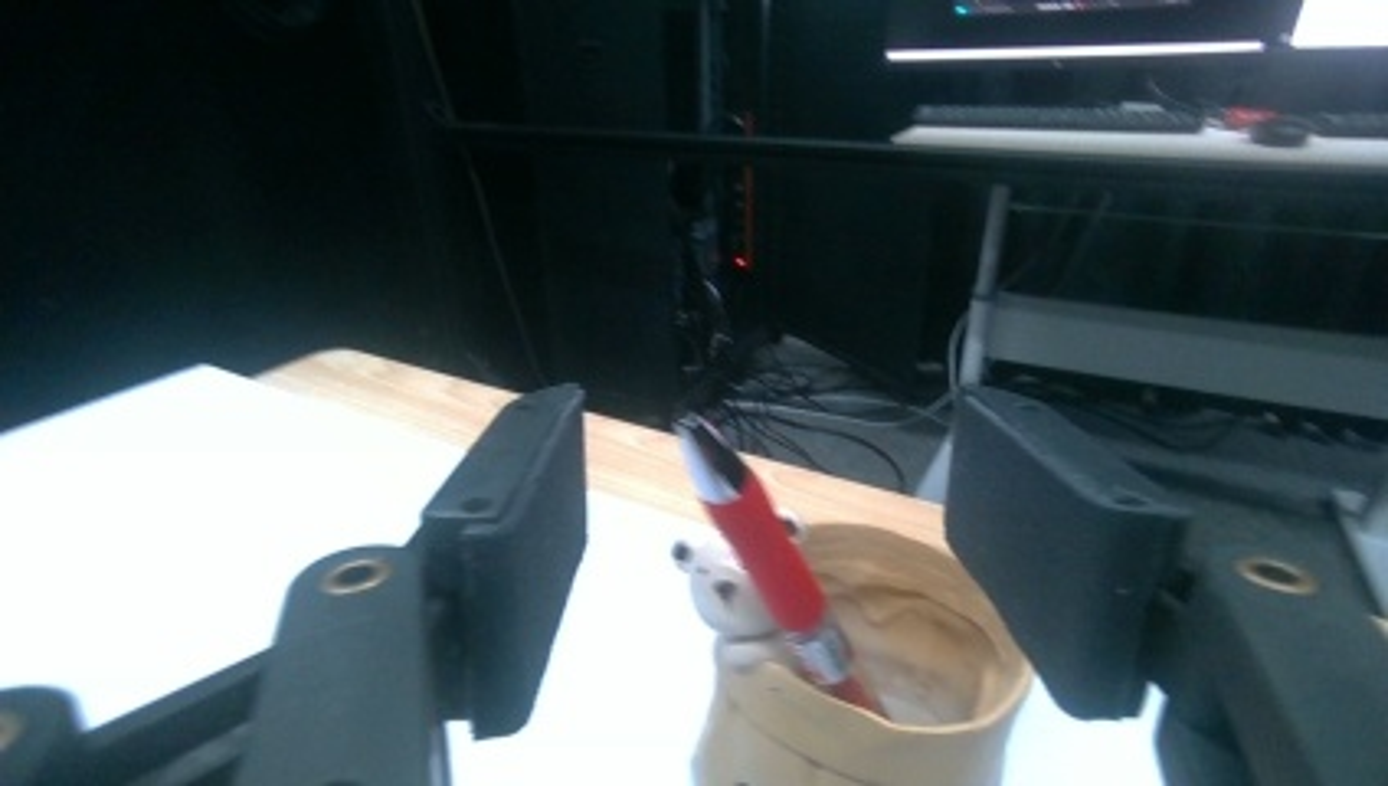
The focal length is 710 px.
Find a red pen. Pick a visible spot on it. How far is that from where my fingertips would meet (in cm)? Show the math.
Where the fingertips would meet: pixel (753, 434), depth ≈ 11.2 cm
Red pen: pixel (731, 489), depth ≈ 16.0 cm
Ahead = object depth − fingertip depth = 16.0 − 11.2 = 4.8 cm
Right of the fingertips ≈ -0.1 cm
Down from the fingertips ≈ 1.5 cm
Distance = √(ahead² + right² + down²) = √(4.8² + (-0.1)² + 1.5²) = 5.0 cm
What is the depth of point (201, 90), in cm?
101.4
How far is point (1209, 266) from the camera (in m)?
1.569
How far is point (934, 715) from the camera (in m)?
0.191
